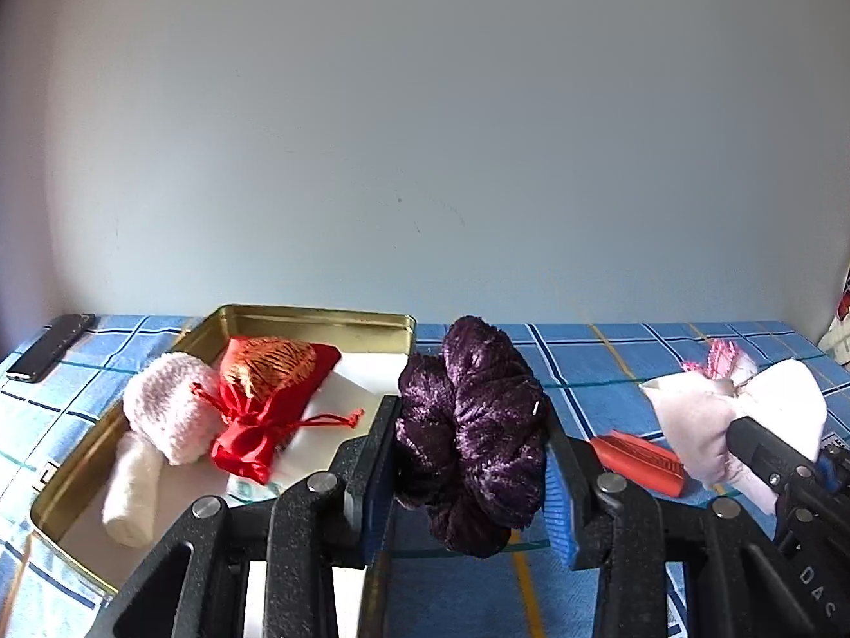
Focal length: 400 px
Question: Is the 2 centimetres finger gap wide enough to fit the purple scrunchie?
Answer: No.

Question: Which way does the blue checked cloth at (503,623) need to move relative to the camera to reach the purple scrunchie, farther or closer?
Answer: Closer.

Question: If the robot picked up the red pouch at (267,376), which horizontal direction would it need to carry it to reach the purple scrunchie?
Answer: Right.

